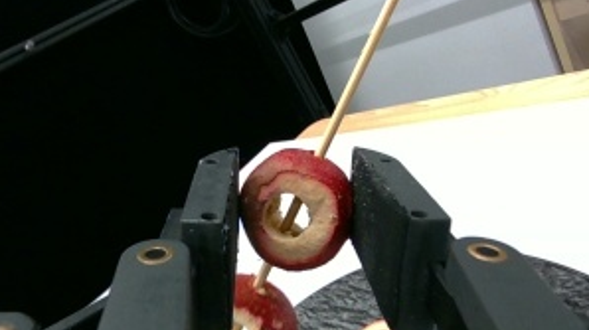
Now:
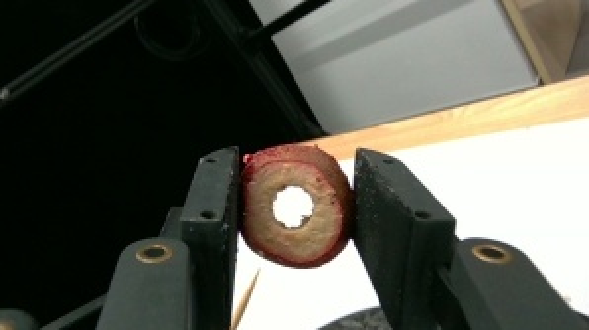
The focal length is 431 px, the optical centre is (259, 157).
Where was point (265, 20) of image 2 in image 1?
[298, 5]
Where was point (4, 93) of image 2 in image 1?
[29, 45]
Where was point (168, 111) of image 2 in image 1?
[189, 86]
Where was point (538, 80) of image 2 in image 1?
hidden
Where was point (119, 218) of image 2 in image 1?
[128, 185]
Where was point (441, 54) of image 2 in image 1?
[472, 59]
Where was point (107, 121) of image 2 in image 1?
[128, 87]
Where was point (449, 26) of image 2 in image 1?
[484, 31]
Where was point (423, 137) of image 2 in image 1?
[466, 111]
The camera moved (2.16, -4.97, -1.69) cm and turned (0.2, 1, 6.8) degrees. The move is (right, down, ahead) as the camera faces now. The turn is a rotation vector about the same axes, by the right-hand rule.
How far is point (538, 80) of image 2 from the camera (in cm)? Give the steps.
Same point in image 1: hidden, so can't triangulate
Depth ≈ 132.6 cm
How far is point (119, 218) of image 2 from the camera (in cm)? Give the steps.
Same point in image 1: (128, 185)
Lens distortion: small
With the camera's turn undone = (128, 185) rotated by (-0.2, -1, -6.8) degrees = (124, 203)
Shift in y = 203 - 218 = -15 px
Pixels from centre = 203 - 157 = 46 px
Depth = (focal length × move down - pixels from centre × move ahead) / shift = (431 × (-4.97) - 46 × (-1.69)) / (-15) = (-2142.07 - (-77.74)) / (-15) = -2064.33 / (-15) = 137.6 cm
